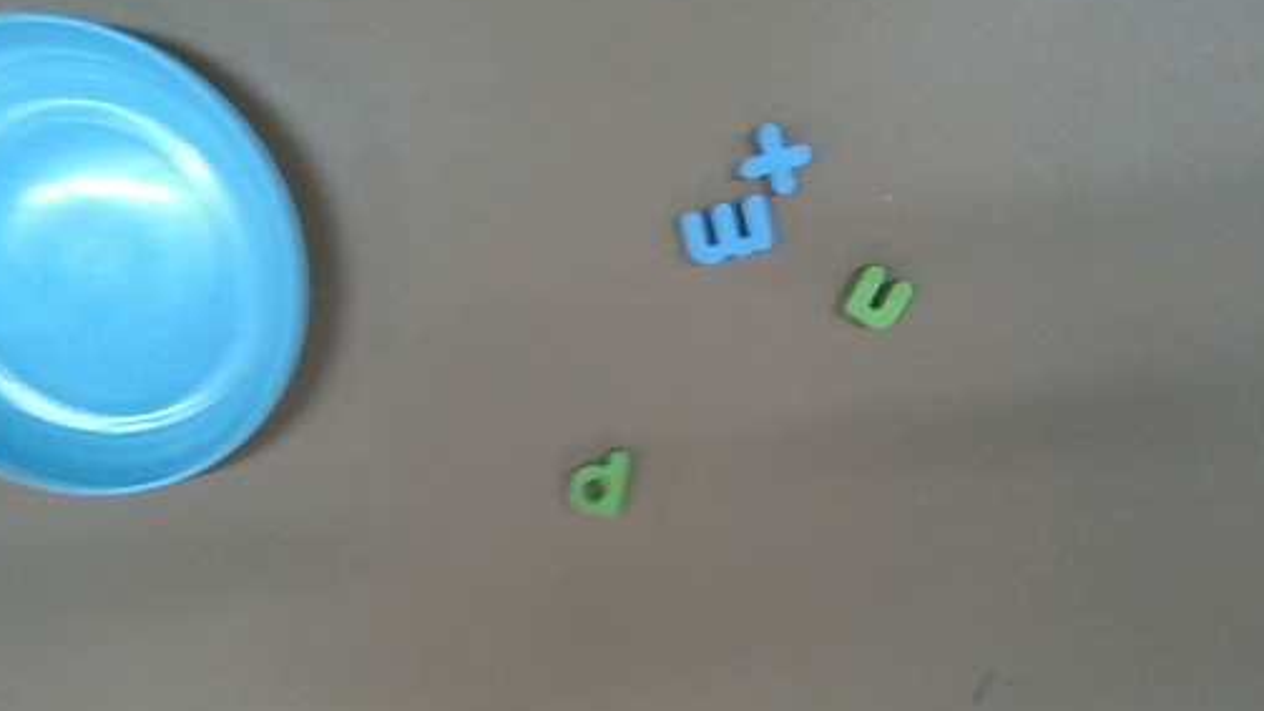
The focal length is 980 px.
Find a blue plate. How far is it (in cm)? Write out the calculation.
Location: (61, 242)
Edges: (62, 18), (62, 488)
Size in the image = 488 - 18 = 470 px
True size ≈ 19.7 cm
Distance = focal length · true size / size in the image = 980 · 19.7 / 470 = 41.1 cm
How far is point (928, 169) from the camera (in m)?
0.419
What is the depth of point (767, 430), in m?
0.452
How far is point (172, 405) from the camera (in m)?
0.439
